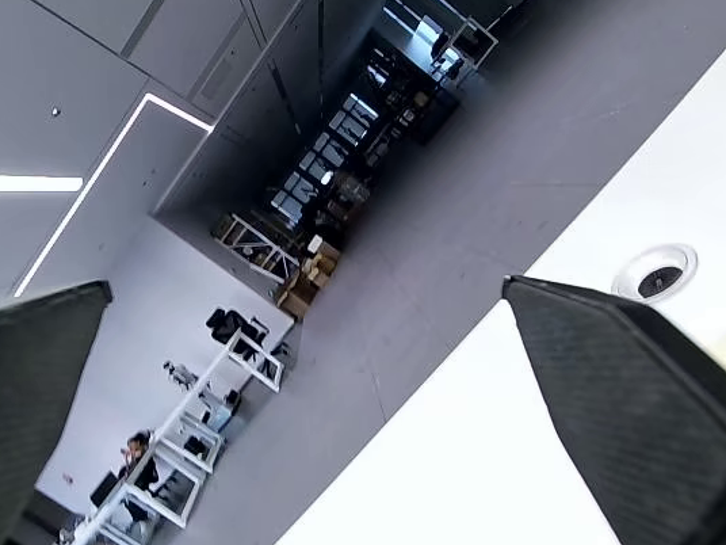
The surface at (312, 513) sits 60.5 cm from the camera.
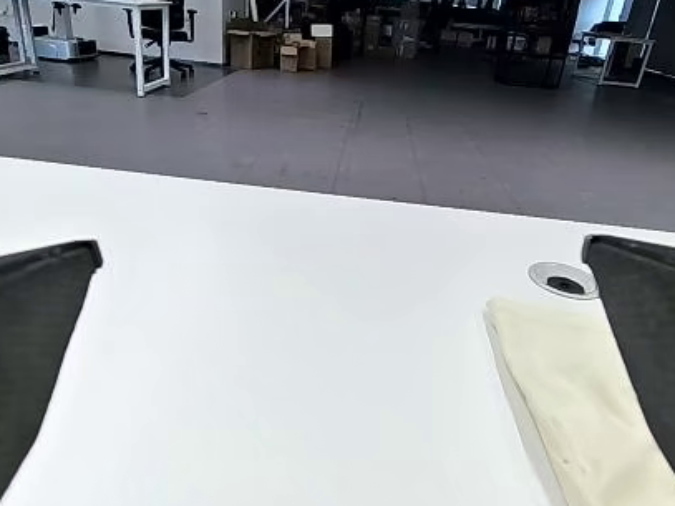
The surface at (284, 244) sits 49.1 cm from the camera.
